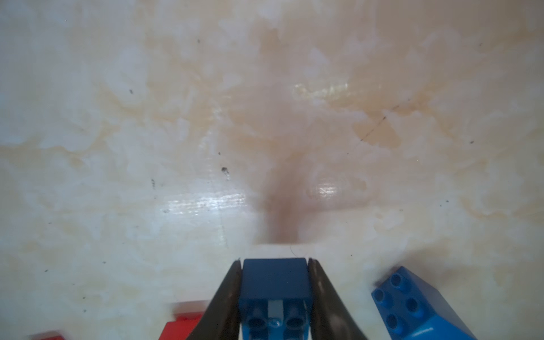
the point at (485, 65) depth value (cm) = 9.5
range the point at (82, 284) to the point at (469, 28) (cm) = 28.3
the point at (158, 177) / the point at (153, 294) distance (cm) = 9.3
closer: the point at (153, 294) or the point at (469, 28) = point at (469, 28)
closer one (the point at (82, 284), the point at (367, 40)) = point at (367, 40)
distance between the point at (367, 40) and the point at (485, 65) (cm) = 6.1
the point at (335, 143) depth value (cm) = 10.8
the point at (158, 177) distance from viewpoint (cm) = 11.6
